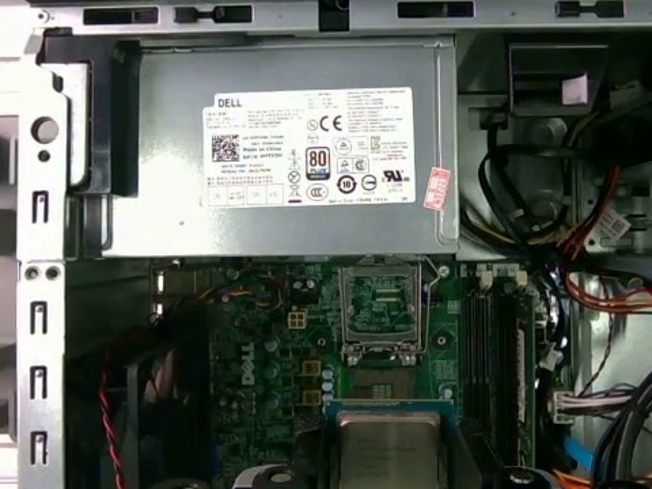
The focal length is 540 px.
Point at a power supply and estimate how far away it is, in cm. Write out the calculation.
Position in the image: (292, 144)
Edges: (139, 149), (455, 145)
Apparent span = sqrt((455 - 139)^2 + (149 - 145)^2) = 316 px
Physical span: about 11.6 cm
Distance from the camera = focal length * physical span / apparent span = 540 * 11.6 / 316 = 19.8 cm
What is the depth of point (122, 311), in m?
0.242
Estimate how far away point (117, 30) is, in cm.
19.0
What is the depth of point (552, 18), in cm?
18.9
